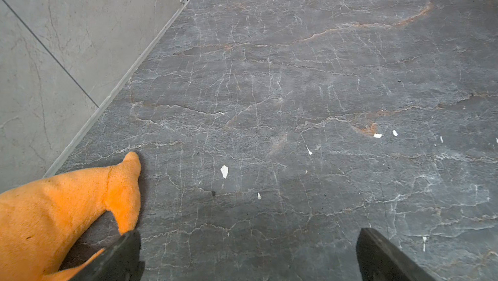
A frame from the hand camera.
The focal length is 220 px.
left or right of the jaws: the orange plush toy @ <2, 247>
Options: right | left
left
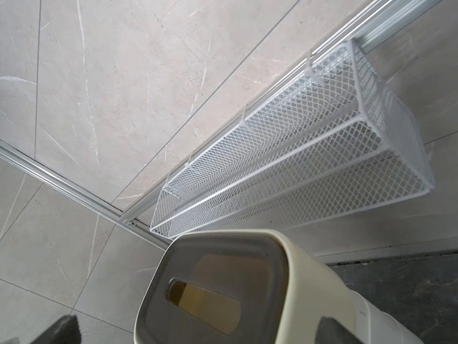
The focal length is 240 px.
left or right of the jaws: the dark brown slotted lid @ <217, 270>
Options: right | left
right
